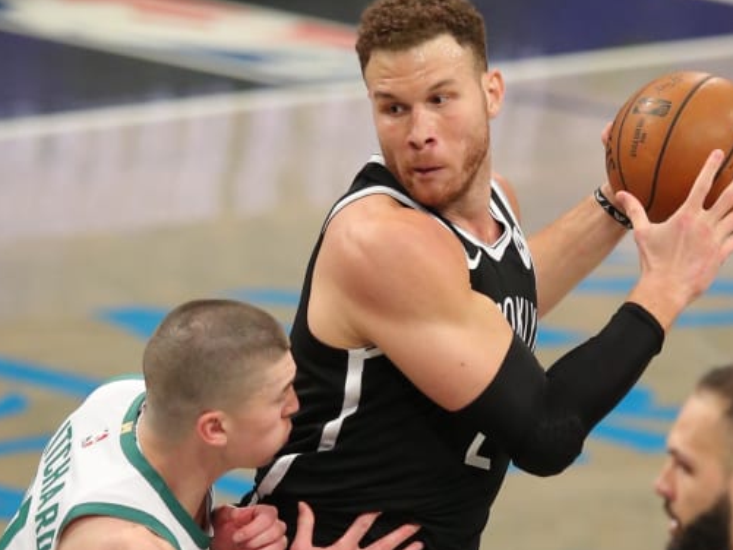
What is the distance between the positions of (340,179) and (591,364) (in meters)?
13.1

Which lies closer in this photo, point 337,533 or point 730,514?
point 730,514

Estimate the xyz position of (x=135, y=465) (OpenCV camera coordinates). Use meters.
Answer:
(-0.51, 0.42, 8.90)

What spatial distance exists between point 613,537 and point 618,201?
5.42 m

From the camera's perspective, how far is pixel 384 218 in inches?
357

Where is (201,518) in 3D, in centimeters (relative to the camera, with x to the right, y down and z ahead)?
(-38, 55, 928)

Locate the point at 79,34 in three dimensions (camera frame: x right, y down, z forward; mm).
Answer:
(-1909, -1602, 27128)

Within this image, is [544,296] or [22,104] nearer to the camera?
[544,296]

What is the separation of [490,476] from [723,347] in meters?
8.69

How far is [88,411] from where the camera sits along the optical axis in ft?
31.4

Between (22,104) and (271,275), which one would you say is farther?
(22,104)

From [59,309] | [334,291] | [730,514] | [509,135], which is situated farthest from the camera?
[509,135]

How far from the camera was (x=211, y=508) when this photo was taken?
9418mm

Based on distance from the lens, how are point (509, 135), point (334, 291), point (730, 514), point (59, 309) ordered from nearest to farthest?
point (730, 514) → point (334, 291) → point (59, 309) → point (509, 135)

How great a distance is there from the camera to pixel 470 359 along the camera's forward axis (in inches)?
348

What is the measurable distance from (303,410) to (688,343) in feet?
29.6

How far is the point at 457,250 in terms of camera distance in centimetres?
917

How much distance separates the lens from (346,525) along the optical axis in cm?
956

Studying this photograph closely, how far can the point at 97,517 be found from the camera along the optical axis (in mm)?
8698

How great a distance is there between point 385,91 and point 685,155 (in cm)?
72

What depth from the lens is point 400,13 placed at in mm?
9455

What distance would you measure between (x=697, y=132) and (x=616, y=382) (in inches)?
32.6

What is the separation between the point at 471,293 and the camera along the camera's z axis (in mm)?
9002
